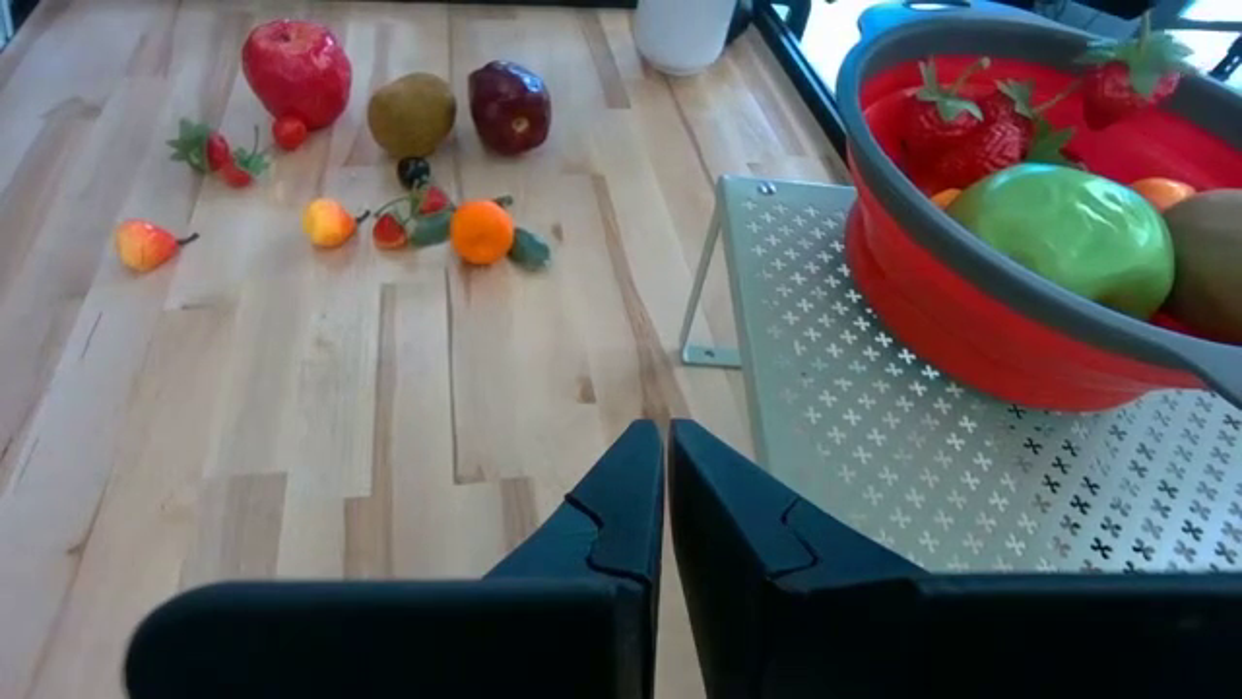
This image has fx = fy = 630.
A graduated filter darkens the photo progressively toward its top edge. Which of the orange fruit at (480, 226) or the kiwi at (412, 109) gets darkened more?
the kiwi

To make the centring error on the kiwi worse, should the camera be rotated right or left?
right

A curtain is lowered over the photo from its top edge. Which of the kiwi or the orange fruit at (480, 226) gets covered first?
the kiwi

